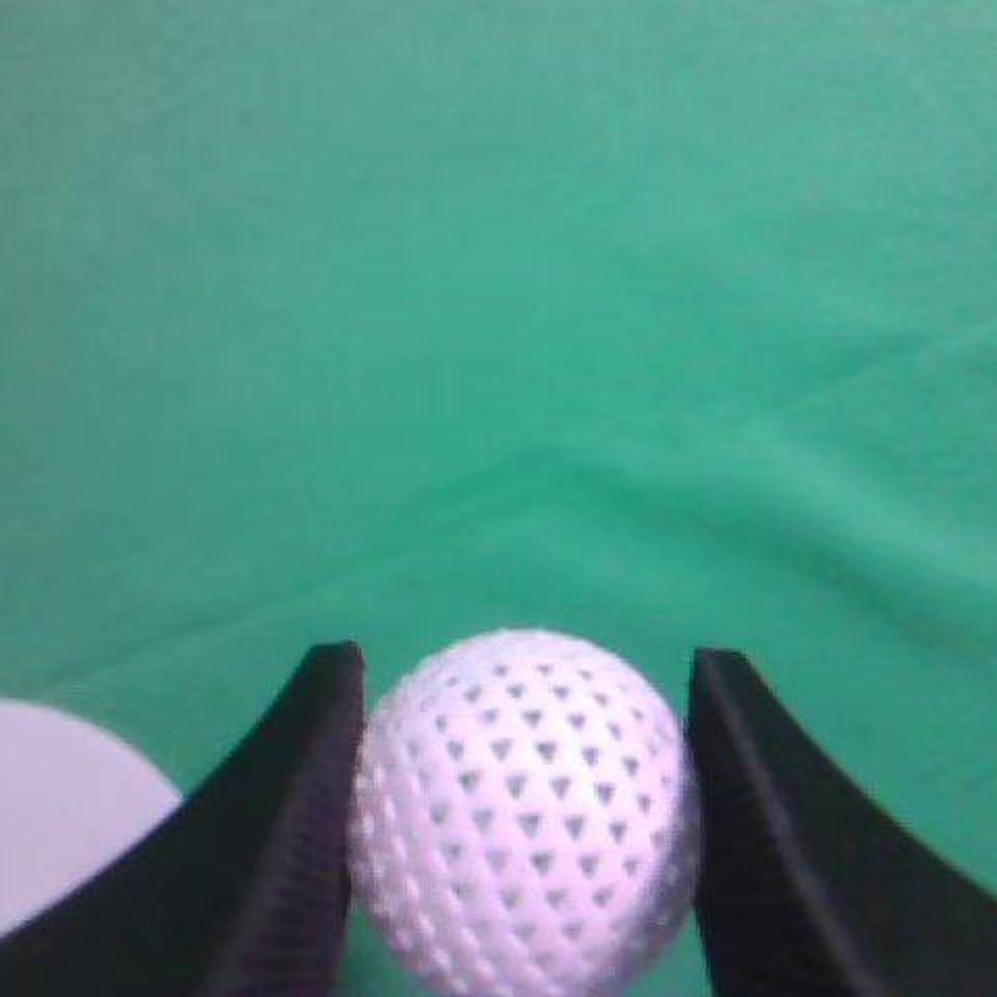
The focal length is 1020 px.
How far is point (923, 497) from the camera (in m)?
0.23
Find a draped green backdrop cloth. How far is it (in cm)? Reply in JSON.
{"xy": [647, 327], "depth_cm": 23.1}
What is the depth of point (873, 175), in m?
0.22
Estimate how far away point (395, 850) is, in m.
0.10
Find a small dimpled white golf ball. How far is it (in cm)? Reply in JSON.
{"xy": [526, 819], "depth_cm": 9.8}
